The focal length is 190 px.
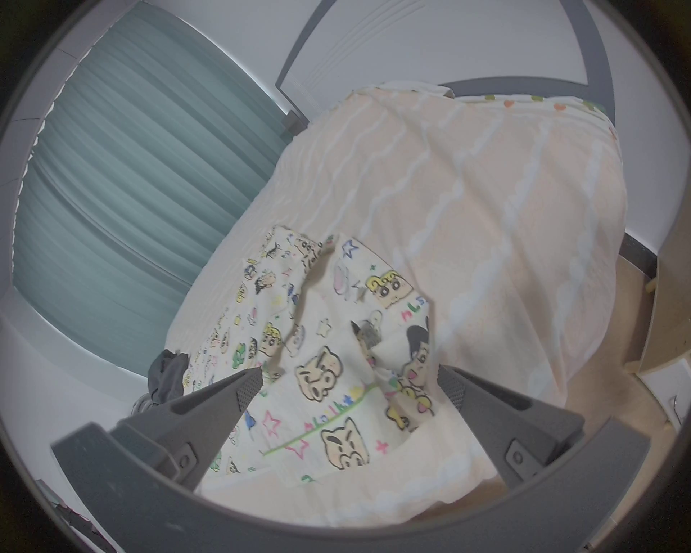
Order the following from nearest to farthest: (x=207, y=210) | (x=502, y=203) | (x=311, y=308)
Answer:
(x=502, y=203)
(x=311, y=308)
(x=207, y=210)

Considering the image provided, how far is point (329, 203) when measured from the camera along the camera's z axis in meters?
0.33

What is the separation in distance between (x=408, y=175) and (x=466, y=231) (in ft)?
0.39

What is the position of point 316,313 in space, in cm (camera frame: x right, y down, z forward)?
(-3.3, 4.4, 21.9)

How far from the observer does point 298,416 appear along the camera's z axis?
14.0 cm

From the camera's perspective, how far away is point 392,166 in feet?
0.79

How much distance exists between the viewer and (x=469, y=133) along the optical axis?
0.17m

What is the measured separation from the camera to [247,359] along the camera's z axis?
0.827 feet

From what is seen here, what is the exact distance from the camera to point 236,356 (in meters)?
0.29

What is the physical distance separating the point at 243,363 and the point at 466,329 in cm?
31.2

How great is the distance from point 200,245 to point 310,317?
1.66 metres

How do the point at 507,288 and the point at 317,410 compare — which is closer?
the point at 507,288

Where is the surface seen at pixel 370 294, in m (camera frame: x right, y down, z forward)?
(0.025, 0.017, 0.178)

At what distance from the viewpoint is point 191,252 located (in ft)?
4.34

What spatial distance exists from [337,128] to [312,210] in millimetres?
213

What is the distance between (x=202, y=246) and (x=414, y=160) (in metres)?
1.74

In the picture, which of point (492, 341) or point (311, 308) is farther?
point (311, 308)

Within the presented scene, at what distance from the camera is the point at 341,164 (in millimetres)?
323

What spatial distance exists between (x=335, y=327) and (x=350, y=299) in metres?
0.03

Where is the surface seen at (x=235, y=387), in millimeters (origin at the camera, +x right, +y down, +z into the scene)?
(-46, 47, 65)

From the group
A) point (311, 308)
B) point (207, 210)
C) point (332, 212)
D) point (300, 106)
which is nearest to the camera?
point (311, 308)

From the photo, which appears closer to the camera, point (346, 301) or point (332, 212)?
point (346, 301)

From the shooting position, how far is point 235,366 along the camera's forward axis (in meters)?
0.28
